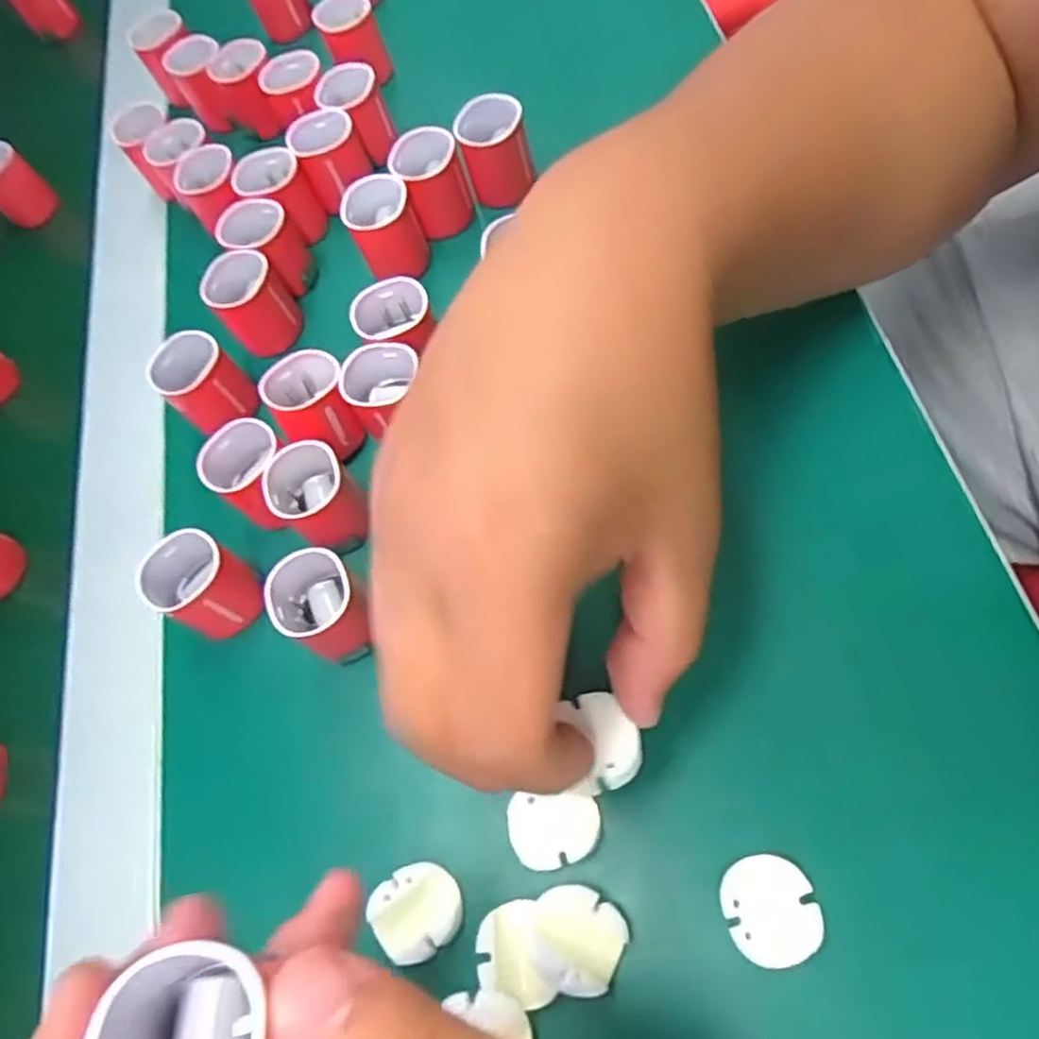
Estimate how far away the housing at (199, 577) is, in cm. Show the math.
Edges: (151, 549), (250, 626)
True size: about 4.6 cm
Apparent size = sqrt((250 - 151)^2 + (626 - 549)^2) = 125 px
Focal length: about 760 px
Depth = focal length * true size / apparent size = 760 * 4.6 / 125 = 28.0 cm
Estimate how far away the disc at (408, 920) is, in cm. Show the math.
Edges: (378, 944), (455, 879)
True size: about 3.1 cm
Apparent size = sqrt((455 - 378)^2 + (944 - 879)^2) = 101 px
Depth = focal length * true size / apparent size = 760 * 3.1 / 101 = 23.3 cm
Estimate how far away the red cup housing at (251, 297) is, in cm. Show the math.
Edges: (214, 259), (294, 346)
True size: about 5.2 cm
Apparent size = sqrt((294 - 214)^2 + (346 - 259)^2) = 118 px
Depth = focal length * true size / apparent size = 760 * 5.2 / 118 = 33.5 cm
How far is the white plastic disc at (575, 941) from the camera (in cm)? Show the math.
Edges: (581, 884), (581, 998)
True size: about 3.2 cm
Apparent size = 998 - 884 = 114 px
Depth = focal length * true size / apparent size = 760 * 3.2 / 114 = 21.3 cm
